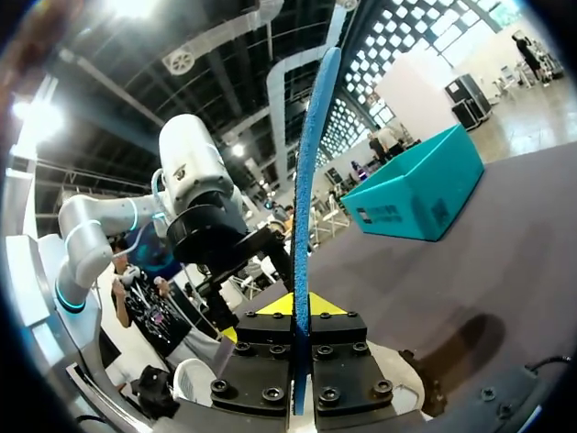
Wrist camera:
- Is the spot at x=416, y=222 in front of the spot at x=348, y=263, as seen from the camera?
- Yes
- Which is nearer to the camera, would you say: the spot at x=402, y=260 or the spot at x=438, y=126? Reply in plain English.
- The spot at x=402, y=260 and the spot at x=438, y=126 differ in depth, and the closer of them is the spot at x=402, y=260.
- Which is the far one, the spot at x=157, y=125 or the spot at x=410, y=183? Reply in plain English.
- Looking at the spot at x=157, y=125 and the spot at x=410, y=183, the one further back is the spot at x=157, y=125.
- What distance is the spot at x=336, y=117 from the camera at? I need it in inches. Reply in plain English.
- The z-distance from the camera to the spot at x=336, y=117 is 285.0 inches.
